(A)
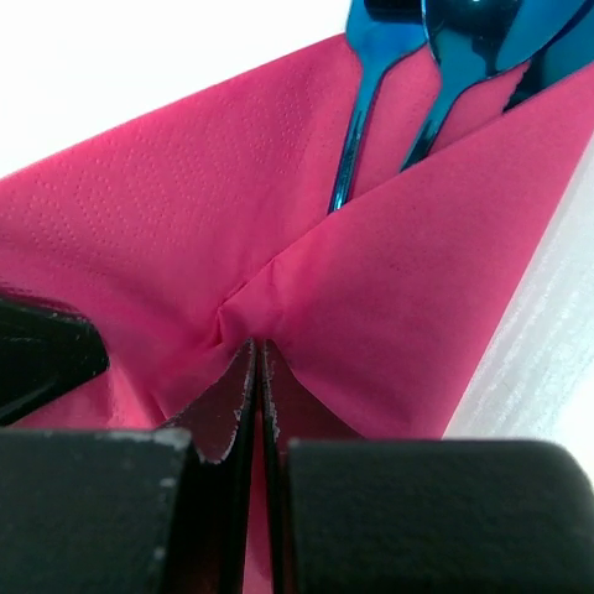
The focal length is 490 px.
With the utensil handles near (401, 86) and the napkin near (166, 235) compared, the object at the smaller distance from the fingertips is the napkin.
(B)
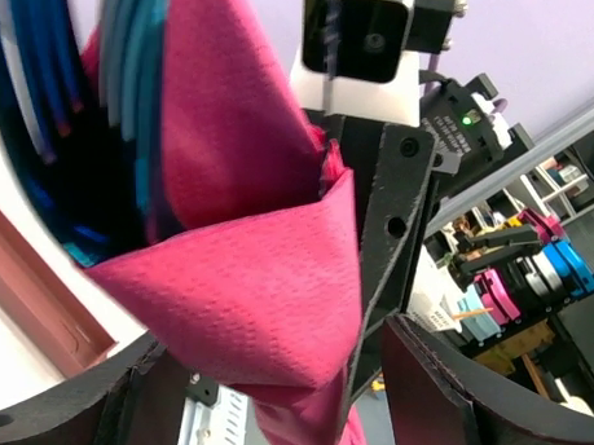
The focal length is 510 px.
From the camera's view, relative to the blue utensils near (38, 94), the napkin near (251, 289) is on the right.
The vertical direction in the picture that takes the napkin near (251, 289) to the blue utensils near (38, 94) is up.
